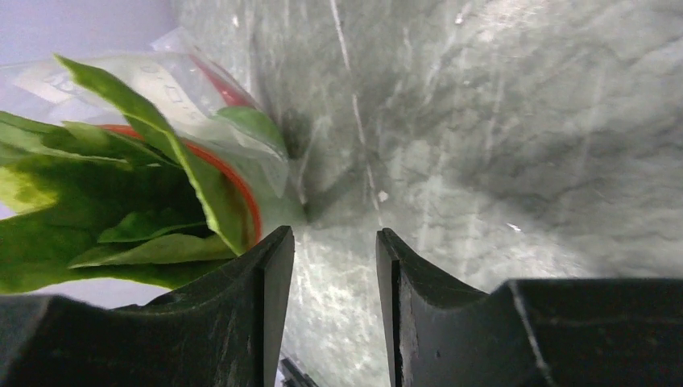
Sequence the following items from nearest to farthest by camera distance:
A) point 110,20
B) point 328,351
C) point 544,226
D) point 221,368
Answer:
point 221,368 < point 544,226 < point 328,351 < point 110,20

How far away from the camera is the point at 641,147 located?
3.85 inches

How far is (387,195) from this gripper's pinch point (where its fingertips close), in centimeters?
6.8

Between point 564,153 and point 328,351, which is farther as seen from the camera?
point 328,351

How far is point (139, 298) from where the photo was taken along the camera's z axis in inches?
23.88

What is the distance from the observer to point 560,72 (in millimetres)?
111

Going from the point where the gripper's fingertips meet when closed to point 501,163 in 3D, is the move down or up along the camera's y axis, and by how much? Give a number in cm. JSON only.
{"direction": "up", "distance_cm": 3.0}

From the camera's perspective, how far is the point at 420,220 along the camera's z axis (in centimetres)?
18.8

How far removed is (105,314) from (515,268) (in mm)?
145

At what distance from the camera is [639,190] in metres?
0.101

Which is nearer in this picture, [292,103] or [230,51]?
[292,103]

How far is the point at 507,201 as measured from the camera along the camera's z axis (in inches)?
5.49

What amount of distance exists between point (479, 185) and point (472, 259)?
1.46 inches

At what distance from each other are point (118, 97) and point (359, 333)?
0.791 ft

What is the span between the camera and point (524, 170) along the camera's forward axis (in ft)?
0.427

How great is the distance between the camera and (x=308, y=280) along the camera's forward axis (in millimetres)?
367

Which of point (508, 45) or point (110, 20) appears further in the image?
point (110, 20)

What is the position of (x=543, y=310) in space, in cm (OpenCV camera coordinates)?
(1.8, 1.1, 3.2)

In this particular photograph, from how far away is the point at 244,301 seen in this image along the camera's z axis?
0.080 m

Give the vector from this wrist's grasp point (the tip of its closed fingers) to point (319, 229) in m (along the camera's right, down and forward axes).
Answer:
(-0.019, 0.014, 0.157)

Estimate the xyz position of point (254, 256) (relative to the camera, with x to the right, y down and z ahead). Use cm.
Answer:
(-2.8, 2.0, 10.7)

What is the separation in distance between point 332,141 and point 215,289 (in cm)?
17.6

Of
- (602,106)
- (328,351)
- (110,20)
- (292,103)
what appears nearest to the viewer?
(602,106)

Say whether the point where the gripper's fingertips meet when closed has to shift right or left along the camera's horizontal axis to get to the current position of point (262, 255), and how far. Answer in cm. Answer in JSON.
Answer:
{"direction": "left", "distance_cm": 2.0}

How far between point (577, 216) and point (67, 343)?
0.443ft

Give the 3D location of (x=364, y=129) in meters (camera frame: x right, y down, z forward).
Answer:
(0.010, -0.038, 0.210)

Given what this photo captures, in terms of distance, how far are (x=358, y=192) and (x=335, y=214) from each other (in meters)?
0.044
